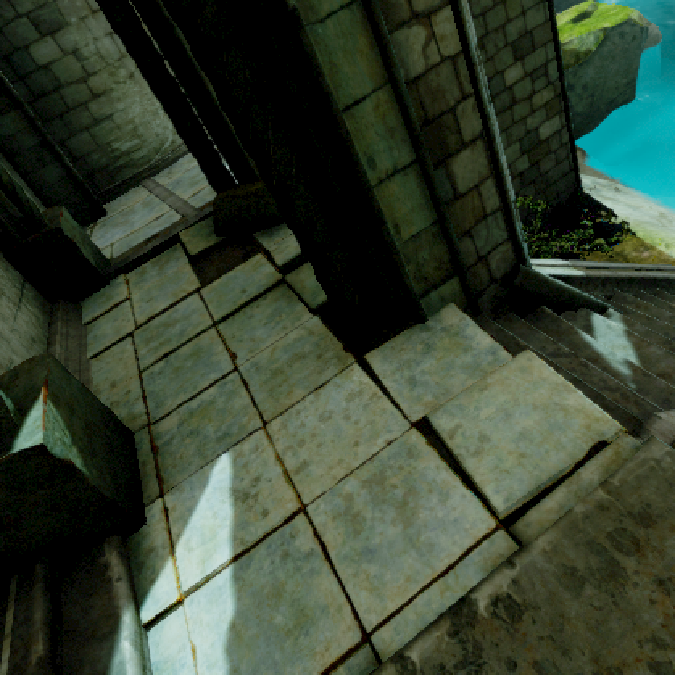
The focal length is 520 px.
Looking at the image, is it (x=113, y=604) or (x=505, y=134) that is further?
(x=505, y=134)

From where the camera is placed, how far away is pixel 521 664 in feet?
6.95

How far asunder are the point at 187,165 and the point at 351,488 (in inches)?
336

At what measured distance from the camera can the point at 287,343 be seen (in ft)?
14.1

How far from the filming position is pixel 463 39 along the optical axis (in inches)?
116

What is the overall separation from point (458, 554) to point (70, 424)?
2422 millimetres

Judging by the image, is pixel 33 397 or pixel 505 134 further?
pixel 505 134

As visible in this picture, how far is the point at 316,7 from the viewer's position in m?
2.52

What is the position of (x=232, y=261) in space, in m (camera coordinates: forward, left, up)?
(5.90, 1.19, 0.89)

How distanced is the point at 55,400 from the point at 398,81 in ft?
9.38

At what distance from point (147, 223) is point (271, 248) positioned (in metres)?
3.57

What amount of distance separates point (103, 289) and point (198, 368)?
9.32 feet

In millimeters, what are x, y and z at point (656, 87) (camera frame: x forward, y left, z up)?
(16706, -11103, 8708)

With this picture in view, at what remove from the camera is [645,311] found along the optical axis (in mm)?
5072

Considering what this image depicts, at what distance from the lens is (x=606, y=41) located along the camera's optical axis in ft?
39.7

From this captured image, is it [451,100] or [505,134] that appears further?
[505,134]

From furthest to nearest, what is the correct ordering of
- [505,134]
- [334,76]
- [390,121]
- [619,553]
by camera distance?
1. [505,134]
2. [390,121]
3. [334,76]
4. [619,553]

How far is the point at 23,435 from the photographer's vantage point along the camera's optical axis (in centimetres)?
305

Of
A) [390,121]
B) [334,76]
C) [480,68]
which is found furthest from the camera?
[480,68]

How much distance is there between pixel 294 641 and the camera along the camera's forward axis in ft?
8.54

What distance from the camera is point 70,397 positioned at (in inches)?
141

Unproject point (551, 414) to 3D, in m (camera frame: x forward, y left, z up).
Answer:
(2.80, -1.17, -0.41)

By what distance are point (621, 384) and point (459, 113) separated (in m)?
2.09
